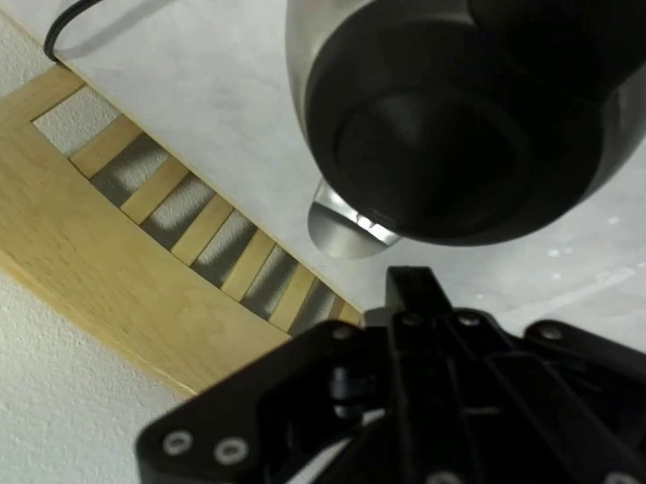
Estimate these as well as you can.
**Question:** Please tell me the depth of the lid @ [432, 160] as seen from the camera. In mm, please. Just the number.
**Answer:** 133

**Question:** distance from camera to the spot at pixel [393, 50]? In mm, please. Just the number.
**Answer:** 118

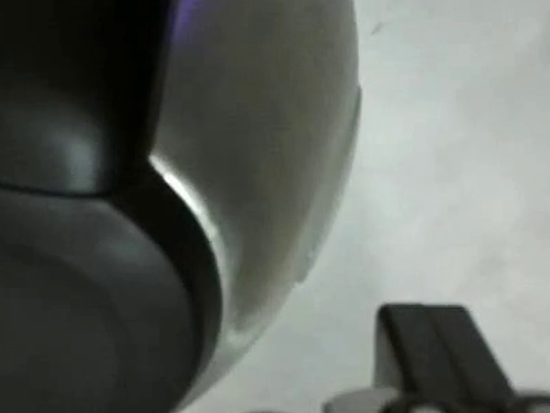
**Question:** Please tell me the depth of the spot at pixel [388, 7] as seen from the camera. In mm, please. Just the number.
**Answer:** 389

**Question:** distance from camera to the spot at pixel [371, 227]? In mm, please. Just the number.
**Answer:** 432

